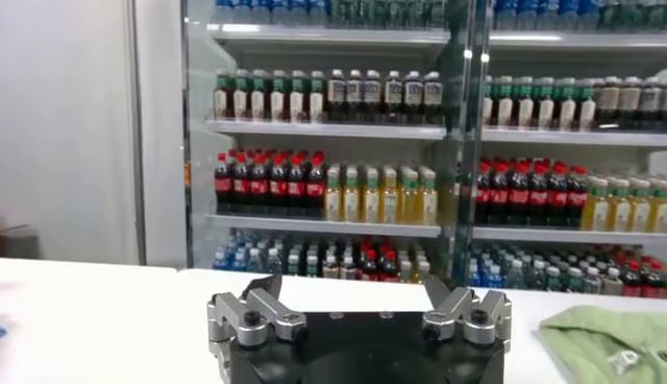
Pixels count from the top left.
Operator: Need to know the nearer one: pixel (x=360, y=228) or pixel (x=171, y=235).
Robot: Pixel (x=360, y=228).
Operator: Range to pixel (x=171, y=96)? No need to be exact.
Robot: Approx. 1.5 m.
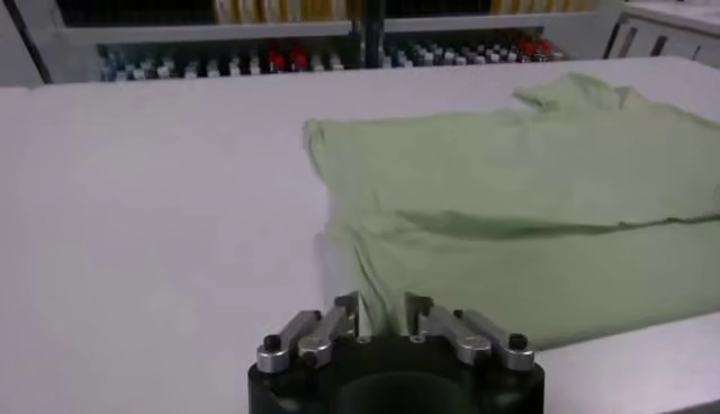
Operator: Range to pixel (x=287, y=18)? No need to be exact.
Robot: Approx. 1.1 m.
